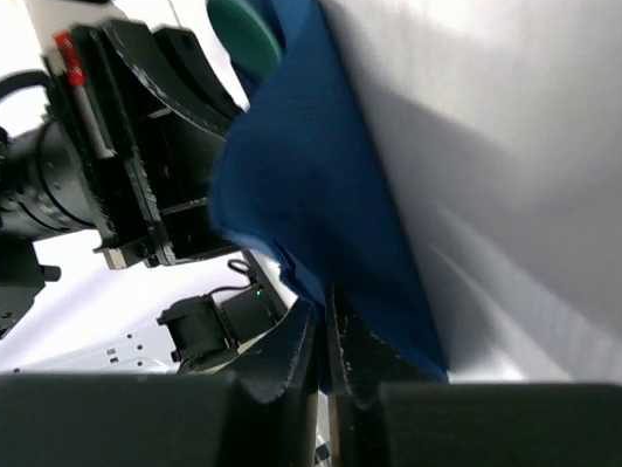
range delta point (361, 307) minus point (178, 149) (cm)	-5.3
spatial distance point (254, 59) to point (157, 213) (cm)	7.7
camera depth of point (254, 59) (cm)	18.3
